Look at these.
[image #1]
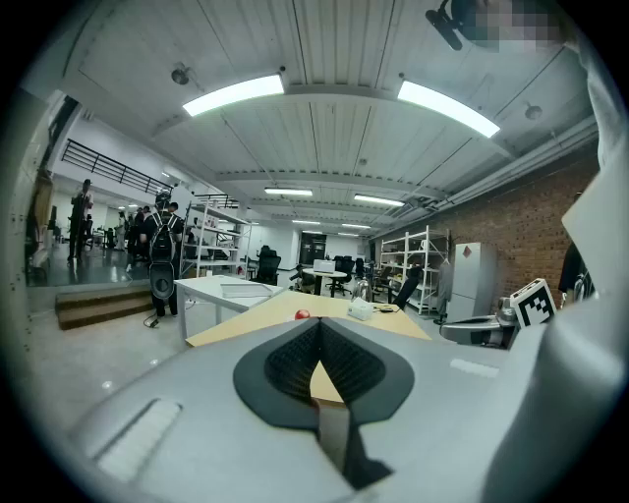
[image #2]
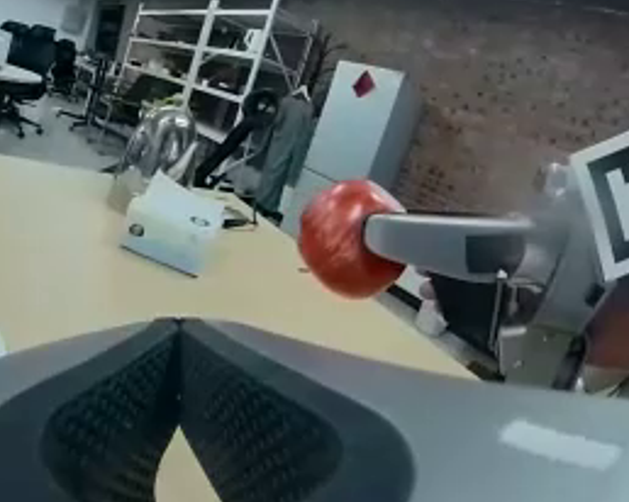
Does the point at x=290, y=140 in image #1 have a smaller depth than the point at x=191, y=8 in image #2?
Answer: Yes
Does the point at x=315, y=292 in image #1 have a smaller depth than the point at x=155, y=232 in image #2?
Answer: No
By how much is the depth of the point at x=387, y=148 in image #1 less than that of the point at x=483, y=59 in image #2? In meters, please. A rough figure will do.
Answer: 0.6
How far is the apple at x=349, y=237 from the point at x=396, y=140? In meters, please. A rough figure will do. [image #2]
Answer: 2.6
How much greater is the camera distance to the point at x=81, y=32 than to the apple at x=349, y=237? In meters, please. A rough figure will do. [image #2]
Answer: 3.5
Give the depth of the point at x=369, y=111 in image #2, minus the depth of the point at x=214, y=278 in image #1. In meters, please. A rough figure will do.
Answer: 1.2
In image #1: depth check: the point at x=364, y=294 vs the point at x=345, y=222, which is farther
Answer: point at x=345, y=222
